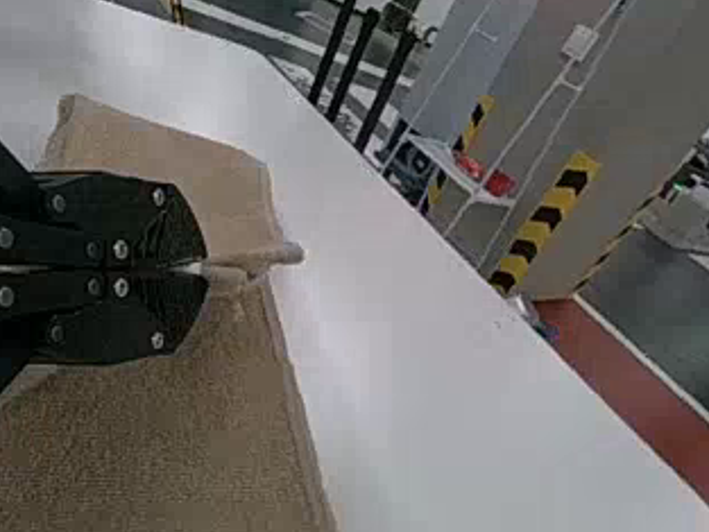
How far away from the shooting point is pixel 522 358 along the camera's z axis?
0.45 metres

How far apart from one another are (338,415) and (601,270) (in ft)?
13.03

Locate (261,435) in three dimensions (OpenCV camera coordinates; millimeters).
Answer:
(-47, 87, 252)

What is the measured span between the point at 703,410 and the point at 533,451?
2783 mm

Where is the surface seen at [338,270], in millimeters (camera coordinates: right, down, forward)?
(-14, 4, 442)

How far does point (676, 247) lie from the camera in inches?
228.59

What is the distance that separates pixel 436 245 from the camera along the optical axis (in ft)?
1.89

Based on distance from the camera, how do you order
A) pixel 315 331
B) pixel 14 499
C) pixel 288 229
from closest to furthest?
pixel 14 499, pixel 315 331, pixel 288 229

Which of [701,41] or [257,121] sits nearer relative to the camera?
[257,121]

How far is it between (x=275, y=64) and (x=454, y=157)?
2836mm

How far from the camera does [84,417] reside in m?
0.23

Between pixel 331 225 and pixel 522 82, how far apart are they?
2.18 meters

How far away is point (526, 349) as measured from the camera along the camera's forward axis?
46.7 centimetres

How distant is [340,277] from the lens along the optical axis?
17.09 inches

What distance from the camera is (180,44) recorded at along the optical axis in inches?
31.55

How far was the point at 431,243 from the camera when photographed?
575 millimetres

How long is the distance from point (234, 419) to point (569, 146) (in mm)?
2209

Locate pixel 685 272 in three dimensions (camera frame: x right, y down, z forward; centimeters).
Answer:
(343.8, 7.1, 495.6)

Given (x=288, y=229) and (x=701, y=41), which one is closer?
(x=288, y=229)

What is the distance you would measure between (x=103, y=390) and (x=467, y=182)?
2.07 m

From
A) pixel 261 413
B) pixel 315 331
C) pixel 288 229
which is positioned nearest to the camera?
pixel 261 413

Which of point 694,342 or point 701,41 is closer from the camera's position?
point 701,41

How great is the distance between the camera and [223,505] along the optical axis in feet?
0.73
